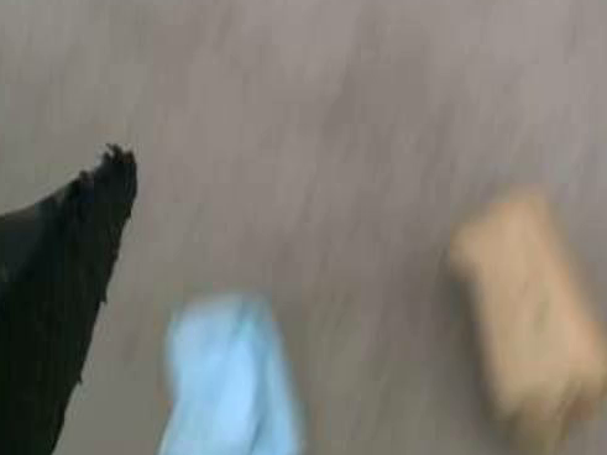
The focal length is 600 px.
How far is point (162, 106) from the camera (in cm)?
60.1
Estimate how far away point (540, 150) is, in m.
0.665
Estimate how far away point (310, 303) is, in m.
0.545
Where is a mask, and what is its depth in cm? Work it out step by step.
Pixel: (234, 408)
Endpoints: (170, 413), (303, 425)
Size in the image = √((303 − 170)² + (425 − 413)²) = 134 px
Physical size ≈ 10.8 cm
Distance from the camera = focal length × physical size / size in the image = 600 × 10.8 / 134 = 48.4 cm
